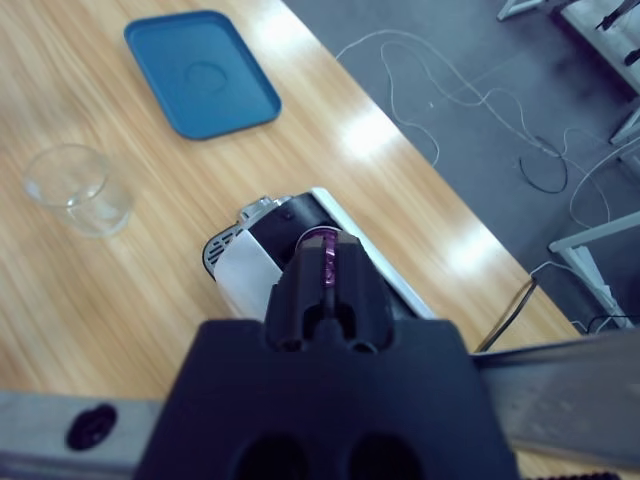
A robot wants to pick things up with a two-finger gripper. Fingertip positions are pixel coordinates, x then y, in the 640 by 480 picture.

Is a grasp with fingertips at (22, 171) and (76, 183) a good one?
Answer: Yes

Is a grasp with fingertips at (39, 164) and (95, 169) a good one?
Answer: No

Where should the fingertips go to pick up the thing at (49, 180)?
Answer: [[29, 205], [112, 159]]

